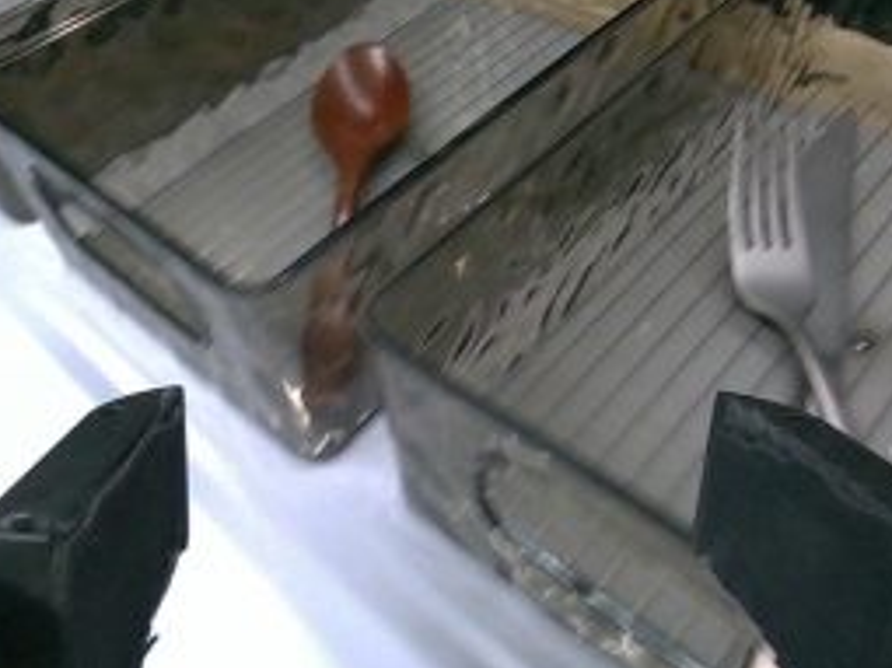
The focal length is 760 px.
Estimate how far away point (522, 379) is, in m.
0.236
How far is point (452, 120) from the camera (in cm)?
31.7
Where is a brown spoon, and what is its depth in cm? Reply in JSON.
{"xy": [358, 106], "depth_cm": 30.5}
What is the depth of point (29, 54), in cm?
27.1
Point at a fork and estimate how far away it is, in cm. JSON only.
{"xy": [785, 271], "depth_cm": 24.3}
